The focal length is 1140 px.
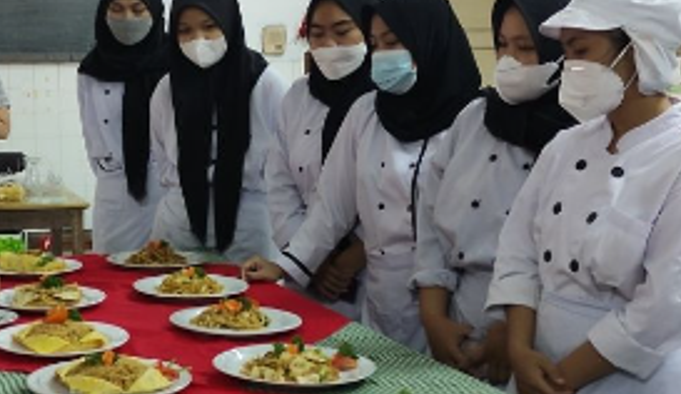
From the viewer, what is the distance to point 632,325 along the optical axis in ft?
7.14

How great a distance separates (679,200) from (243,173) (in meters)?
1.74

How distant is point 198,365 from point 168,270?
1052 mm

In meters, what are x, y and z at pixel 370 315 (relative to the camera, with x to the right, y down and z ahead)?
(0.08, 0.32, 3.12)

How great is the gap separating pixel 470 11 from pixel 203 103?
4.59m

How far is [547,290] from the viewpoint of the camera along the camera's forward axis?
7.84 feet

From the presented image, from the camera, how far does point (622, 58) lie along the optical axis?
2.29 m

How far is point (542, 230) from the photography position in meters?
2.40

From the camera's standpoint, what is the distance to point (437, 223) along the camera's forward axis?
112 inches

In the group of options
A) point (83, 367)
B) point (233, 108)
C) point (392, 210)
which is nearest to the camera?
point (83, 367)

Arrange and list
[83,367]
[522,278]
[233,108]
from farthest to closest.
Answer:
[233,108] > [522,278] > [83,367]

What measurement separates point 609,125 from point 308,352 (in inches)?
30.6

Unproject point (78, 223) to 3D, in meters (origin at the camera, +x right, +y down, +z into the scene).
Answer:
(-1.36, 0.14, 5.81)

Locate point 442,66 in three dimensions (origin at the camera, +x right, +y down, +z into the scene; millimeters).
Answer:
(256, -336, 2999)

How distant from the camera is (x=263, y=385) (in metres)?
2.00

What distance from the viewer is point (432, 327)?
2757 millimetres

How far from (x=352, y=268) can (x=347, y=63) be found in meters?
0.59

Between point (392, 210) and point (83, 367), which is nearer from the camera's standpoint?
point (83, 367)

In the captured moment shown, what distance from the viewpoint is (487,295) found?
2671 mm

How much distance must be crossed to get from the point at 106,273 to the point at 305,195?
2.26 ft

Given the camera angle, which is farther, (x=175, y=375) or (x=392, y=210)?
(x=392, y=210)

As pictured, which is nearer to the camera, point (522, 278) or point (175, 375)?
point (175, 375)

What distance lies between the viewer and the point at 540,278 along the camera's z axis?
2.44 metres
